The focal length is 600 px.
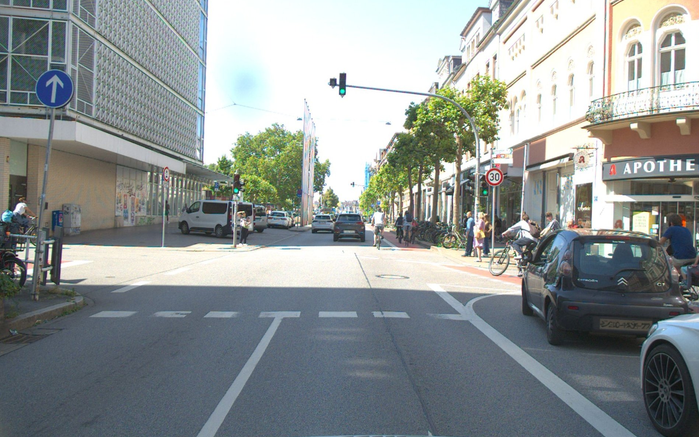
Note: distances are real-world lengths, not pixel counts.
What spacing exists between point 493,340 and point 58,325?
593cm

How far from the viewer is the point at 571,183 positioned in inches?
1097

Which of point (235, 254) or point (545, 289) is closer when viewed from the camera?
point (545, 289)

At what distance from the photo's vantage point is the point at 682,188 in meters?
25.8

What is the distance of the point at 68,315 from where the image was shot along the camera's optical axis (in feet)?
29.5

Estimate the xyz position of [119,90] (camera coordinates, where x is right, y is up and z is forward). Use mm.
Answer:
(-12731, 6734, 33073)

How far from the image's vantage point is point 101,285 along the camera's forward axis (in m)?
12.4

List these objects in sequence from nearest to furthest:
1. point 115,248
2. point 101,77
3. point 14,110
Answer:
point 115,248 → point 14,110 → point 101,77

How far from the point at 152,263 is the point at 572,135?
764 inches

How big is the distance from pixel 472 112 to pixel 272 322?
1926 cm

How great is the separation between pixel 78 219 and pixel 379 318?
82.4ft

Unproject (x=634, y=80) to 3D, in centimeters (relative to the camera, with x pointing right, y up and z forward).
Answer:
(1094, 504, 2275)

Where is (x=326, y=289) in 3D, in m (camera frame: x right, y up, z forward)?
(-0.46, -1.37, 12.10)

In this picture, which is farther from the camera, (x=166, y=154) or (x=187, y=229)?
(x=166, y=154)

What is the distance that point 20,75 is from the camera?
89.2ft

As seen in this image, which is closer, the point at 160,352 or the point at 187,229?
the point at 160,352

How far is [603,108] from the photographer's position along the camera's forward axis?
22.5 metres

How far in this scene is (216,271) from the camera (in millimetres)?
15380

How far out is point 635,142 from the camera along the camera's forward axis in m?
22.1

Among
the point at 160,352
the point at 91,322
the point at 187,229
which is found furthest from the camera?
the point at 187,229

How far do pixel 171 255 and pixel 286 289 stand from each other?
975 centimetres

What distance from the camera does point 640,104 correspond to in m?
22.2

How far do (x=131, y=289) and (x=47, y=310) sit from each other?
3.15m
